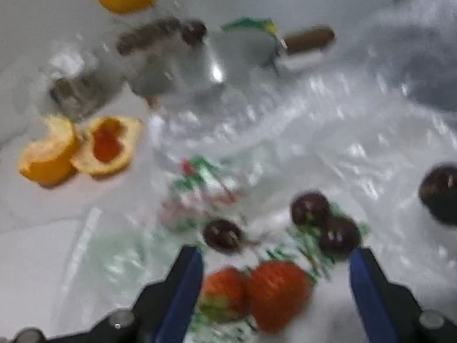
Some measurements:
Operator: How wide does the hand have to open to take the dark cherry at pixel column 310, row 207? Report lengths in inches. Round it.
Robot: The physical width of the dark cherry at pixel column 310, row 207 comes out to 1 in.
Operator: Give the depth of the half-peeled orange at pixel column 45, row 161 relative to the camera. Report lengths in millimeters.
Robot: Along the camera's viewing axis, the half-peeled orange at pixel column 45, row 161 is 303 mm out.
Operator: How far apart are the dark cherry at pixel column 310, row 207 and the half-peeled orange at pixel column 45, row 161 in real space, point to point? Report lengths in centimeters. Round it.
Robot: distance from the dark cherry at pixel column 310, row 207 to the half-peeled orange at pixel column 45, row 161 is roughly 29 cm
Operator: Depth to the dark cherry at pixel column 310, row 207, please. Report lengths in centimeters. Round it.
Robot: Relative to the camera, the dark cherry at pixel column 310, row 207 sits at a depth of 22 cm.
